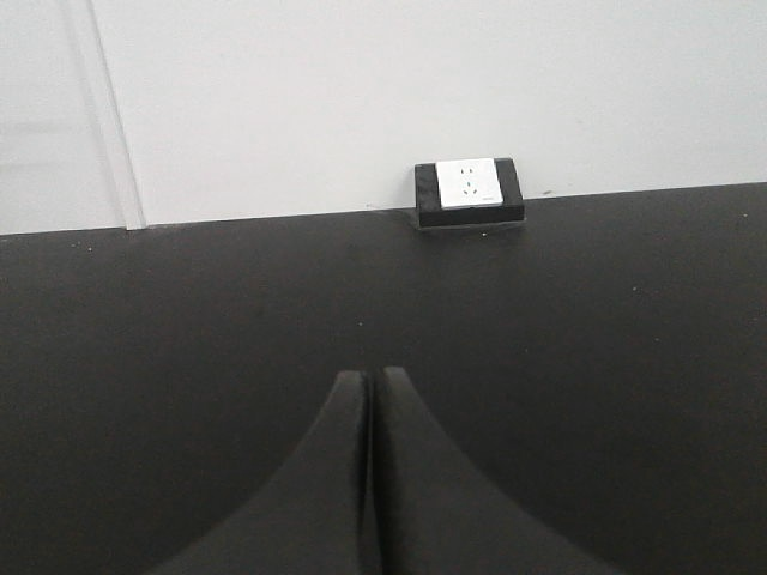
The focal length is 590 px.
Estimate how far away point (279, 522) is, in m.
0.067
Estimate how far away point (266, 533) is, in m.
0.064
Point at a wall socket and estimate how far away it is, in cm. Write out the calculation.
Position in the image: (470, 185)
Opposite edges: (439, 185), (498, 181)
Apparent span = sqrt((498 - 439)**2 + (185 - 181)**2) = 59 px
Physical span ~ 8.3 cm
Depth = focal length * physical span / apparent span = 590 * 8.3 / 59 = 83.0 cm
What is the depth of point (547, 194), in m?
0.906
